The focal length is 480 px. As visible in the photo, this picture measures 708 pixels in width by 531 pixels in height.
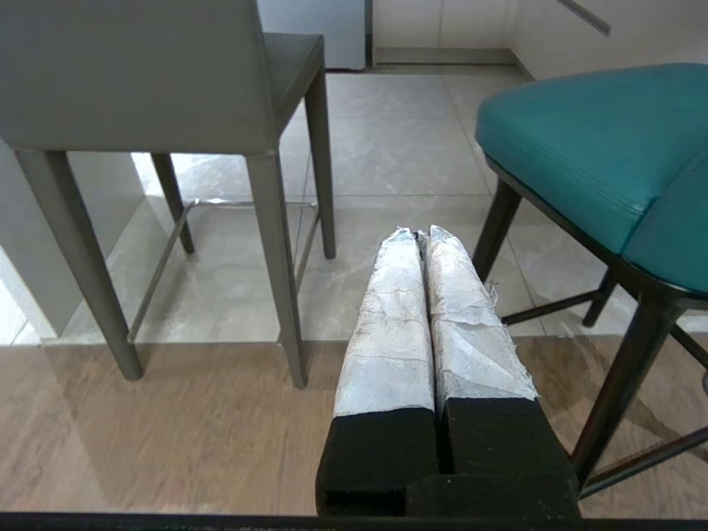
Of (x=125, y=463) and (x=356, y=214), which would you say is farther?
(x=356, y=214)

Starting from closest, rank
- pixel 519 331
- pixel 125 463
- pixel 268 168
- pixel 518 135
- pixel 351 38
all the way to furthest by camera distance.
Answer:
pixel 518 135
pixel 268 168
pixel 125 463
pixel 519 331
pixel 351 38

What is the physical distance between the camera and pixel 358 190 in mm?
1612

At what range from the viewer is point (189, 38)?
0.570 meters

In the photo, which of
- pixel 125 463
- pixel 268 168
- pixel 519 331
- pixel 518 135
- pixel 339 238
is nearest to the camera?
pixel 518 135

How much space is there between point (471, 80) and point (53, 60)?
210.9 centimetres

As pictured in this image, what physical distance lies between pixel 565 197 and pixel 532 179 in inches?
2.11

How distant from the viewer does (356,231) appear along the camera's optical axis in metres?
1.440

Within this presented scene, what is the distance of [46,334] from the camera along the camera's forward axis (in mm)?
1123

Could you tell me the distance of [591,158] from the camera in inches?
19.51

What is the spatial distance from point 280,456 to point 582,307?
0.808 m

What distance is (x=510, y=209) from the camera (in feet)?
2.335

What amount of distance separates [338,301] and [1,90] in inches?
30.66

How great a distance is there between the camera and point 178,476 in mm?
888

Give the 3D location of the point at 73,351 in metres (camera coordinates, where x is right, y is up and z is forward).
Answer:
(-0.628, -0.195, 1.111)

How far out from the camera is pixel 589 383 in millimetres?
1015

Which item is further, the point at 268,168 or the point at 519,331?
the point at 519,331

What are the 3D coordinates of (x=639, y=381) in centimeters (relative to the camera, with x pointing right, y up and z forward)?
(34.2, -13.9, 55.5)

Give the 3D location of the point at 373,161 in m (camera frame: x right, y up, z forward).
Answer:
(0.078, 0.373, 1.761)

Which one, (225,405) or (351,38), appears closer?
(225,405)

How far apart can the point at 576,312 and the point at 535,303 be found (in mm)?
101

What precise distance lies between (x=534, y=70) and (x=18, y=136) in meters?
2.068

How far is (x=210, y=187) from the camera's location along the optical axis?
5.383ft
